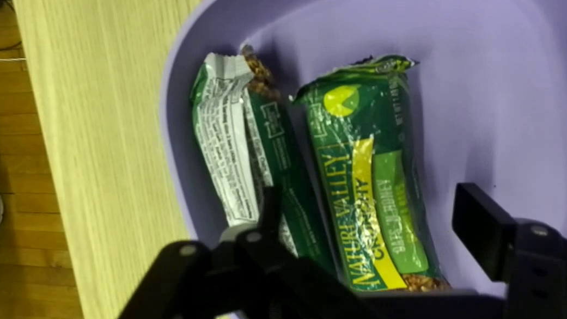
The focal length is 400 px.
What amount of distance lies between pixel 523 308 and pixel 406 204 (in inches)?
3.29

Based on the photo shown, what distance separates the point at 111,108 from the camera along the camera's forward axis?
0.22 m

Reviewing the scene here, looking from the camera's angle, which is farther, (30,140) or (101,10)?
(30,140)

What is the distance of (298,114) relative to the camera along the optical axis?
19.1 centimetres

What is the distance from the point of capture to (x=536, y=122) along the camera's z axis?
166 mm

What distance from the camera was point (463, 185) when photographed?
15.0 centimetres

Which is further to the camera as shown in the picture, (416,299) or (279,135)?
(279,135)

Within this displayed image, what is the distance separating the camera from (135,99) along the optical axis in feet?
0.71

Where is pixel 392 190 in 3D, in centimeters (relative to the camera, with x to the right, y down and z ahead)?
(4.5, 1.3, 16.0)

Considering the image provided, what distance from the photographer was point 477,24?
0.16 meters

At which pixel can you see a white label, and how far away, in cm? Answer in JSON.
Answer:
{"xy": [230, 138], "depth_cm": 17.5}

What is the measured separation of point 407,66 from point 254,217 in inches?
3.63

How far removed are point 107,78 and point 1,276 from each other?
140.1 centimetres

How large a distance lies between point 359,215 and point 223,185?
6.3 cm

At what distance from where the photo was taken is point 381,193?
162 millimetres

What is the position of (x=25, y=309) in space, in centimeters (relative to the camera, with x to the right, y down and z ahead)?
(-82.1, 47.9, 129.3)

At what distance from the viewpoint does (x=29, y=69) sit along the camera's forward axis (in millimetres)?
230

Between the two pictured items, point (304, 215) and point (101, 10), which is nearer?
point (304, 215)
